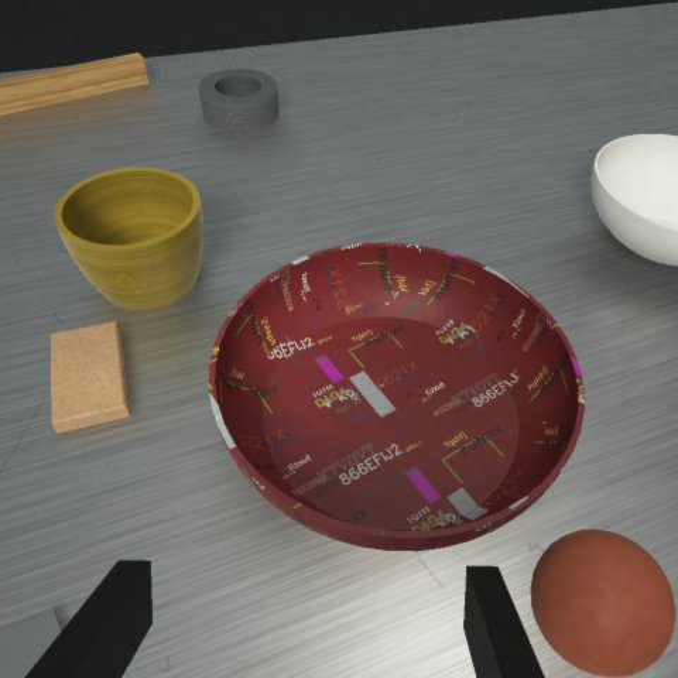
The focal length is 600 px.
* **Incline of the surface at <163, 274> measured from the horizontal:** 82°
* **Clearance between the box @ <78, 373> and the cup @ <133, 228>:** 12mm
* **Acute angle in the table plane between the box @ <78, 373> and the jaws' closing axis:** 70°
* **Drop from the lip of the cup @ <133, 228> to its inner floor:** 41mm
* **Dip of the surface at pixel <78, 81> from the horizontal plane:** 90°
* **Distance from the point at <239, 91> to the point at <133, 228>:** 173mm
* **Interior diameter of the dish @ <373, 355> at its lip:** 140mm
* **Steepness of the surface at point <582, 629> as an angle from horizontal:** 56°
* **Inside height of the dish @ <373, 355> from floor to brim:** 33mm
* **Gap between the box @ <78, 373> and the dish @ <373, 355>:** 41mm
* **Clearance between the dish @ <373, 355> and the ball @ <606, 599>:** 13mm
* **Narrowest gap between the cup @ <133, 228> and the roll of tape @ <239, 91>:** 121mm
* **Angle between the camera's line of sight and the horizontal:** 48°
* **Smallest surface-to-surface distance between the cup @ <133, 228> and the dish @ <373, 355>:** 42mm
